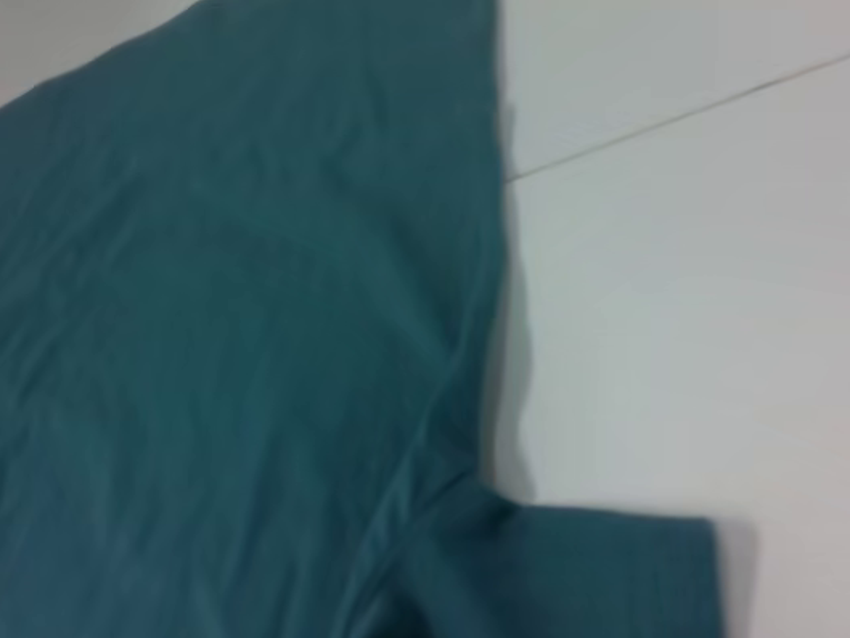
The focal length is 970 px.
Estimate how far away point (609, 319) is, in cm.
32.4
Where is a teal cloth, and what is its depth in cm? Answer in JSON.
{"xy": [158, 323], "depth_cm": 46.0}
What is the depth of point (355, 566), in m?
0.307
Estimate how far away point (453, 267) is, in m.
0.376
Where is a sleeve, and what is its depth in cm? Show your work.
Position in the image: (500, 590)
Edges: (380, 580), (717, 580)
Span in pixels = 717 - 380 = 337 px
Actual span: about 9.7 cm
Distance = focal length * actual span / span in pixels = 970 * 9.7 / 337 = 27.9 cm
